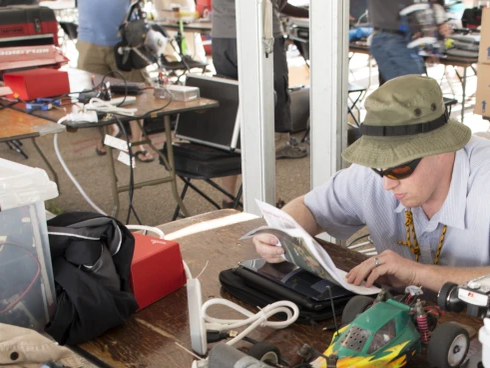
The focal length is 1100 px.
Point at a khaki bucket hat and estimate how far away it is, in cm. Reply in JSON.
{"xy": [405, 125], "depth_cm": 246.2}
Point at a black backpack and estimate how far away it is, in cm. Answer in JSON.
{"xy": [89, 275], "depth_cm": 234.7}
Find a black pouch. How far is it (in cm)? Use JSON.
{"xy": [278, 294], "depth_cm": 238.9}
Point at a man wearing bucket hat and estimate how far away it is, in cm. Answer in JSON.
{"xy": [424, 195], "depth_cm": 257.8}
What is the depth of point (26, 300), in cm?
231.8
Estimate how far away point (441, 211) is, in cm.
263.6
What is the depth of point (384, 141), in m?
2.47
